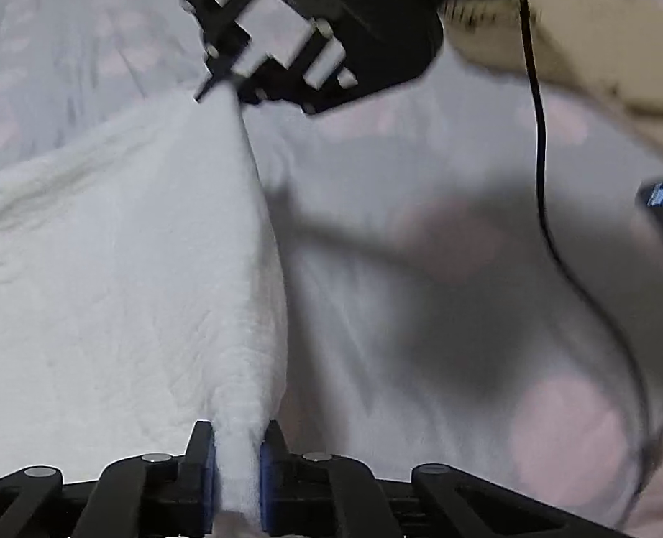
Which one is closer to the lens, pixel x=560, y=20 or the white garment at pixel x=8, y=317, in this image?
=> white garment at pixel x=8, y=317
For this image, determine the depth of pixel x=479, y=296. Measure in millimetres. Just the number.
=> 302
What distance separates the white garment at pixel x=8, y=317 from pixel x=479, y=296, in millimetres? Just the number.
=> 269
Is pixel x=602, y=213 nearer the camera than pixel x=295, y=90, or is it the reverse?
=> pixel x=295, y=90
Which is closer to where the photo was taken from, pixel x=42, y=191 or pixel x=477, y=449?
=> pixel x=477, y=449
